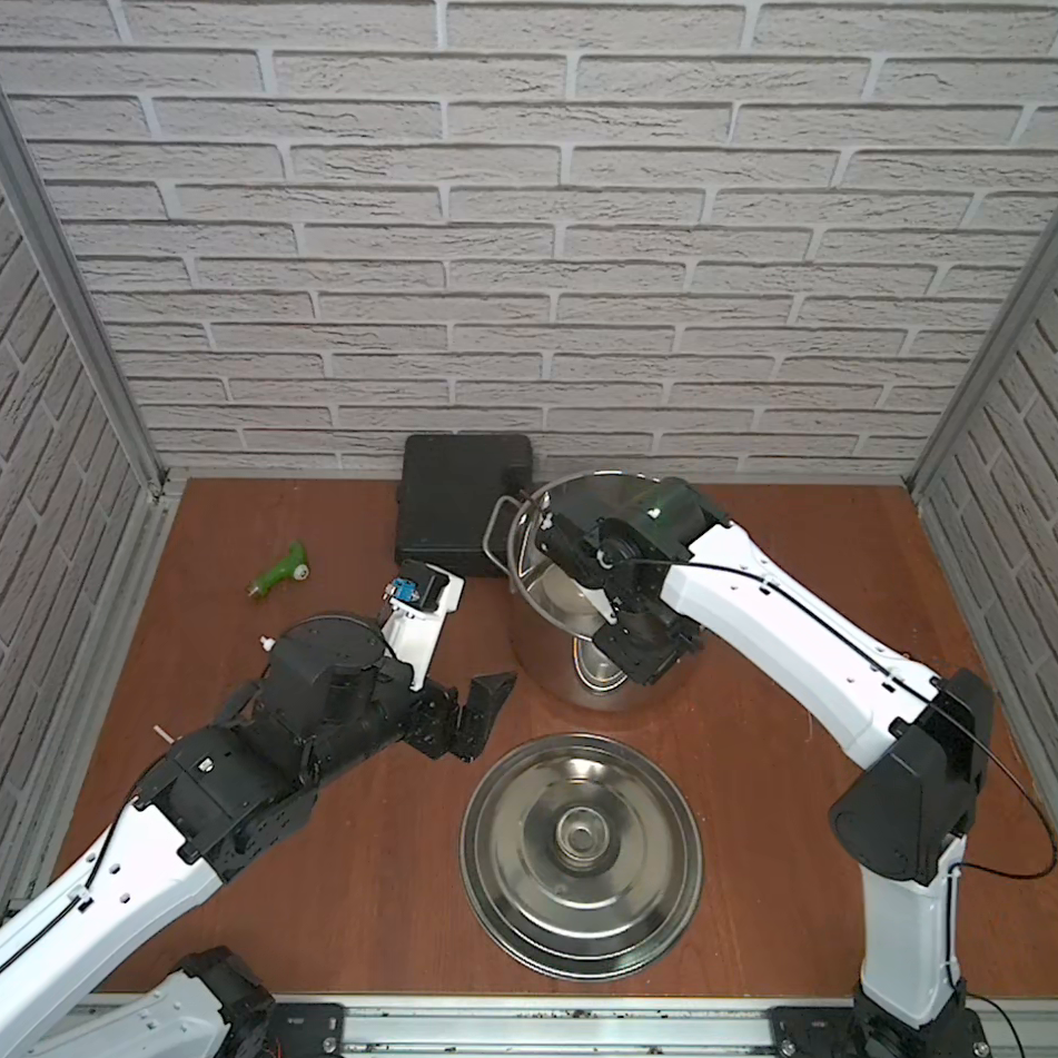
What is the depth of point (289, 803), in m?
0.502
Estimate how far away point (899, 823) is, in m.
0.497
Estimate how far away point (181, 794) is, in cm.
48.8
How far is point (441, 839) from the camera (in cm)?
88.4
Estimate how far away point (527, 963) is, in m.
0.806
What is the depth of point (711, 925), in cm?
83.3
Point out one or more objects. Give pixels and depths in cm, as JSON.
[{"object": "stainless steel pot lid", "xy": [583, 852], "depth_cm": 85.8}, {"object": "black plastic tool case", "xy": [450, 483], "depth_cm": 116.0}, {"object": "green plastic tap fitting", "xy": [293, 564], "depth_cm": 109.3}, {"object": "aluminium front rail", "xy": [450, 1055], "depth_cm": 76.6}]
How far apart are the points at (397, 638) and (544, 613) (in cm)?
30.0
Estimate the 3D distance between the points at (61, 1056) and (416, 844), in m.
0.406
